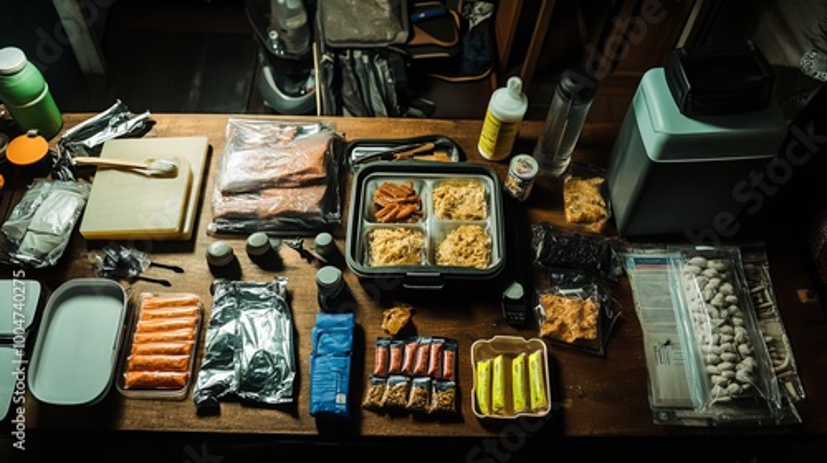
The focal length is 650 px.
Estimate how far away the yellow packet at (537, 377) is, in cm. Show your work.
Edge pixels: (534, 351), (540, 411)
Physical size ≈ 11.0 cm
Size in the image = √((540 - 534)² + (411 - 351)²) = 60 px
Distance = focal length · physical size / size in the image = 650 · 11.0 / 60 = 119.2 cm
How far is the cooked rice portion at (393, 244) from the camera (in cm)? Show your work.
Edge pixels: (368, 246), (425, 246)
Physical size ≈ 11.3 cm
Size in the image = 425 - 368 = 57 px
Distance = focal length · physical size / size in the image = 650 · 11.3 / 57 = 128.9 cm
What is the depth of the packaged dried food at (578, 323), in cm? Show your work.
Edge pixels: (534, 313), (622, 313)
Physical size ≈ 17.0 cm
Size in the image = 622 - 534 = 88 px
Distance = focal length · physical size / size in the image = 650 · 17.0 / 88 = 125.6 cm
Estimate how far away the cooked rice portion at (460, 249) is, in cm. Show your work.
Edge pixels: (436, 248), (491, 248)
Physical size ≈ 11.1 cm
Size in the image = 491 - 436 = 55 px
Distance = focal length · physical size / size in the image = 650 · 11.1 / 55 = 131.2 cm
